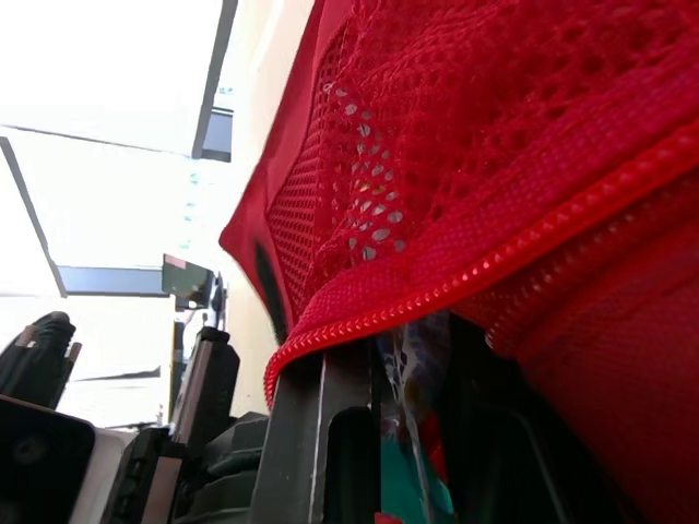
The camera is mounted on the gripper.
**Which is closest to the camera between pixel (315,371) and pixel (382,117)? Reply in plain English.**
Measured from the camera, the closer of pixel (315,371) and pixel (382,117) is pixel (315,371).

**Which one is more distant from the lens: pixel (27,443) or pixel (353,330)? Reply in plain English.**
Out of pixel (27,443) and pixel (353,330), the one further from the camera is pixel (27,443).

**If I drew a straight line from the packet at (410,378) to pixel (382,117), how long would it be? In inches, please. Reply in plain English.**
The packet at (410,378) and pixel (382,117) sit about 2.4 inches from each other.

**Quick one: pixel (335,121) nearer the lens than the packet at (410,378)? (yes/no)**
No

**Compute the depth of pixel (296,392) in camera coordinates. In inches, please. Reply in plain English.**
From the viewpoint of this photo, pixel (296,392) is 2.5 inches away.

**how far is it pixel (27,443) to pixel (283,283)
In inches, please. Reply in plain English.**
Measured in 3D, the distance from pixel (27,443) to pixel (283,283) is 3.5 inches.

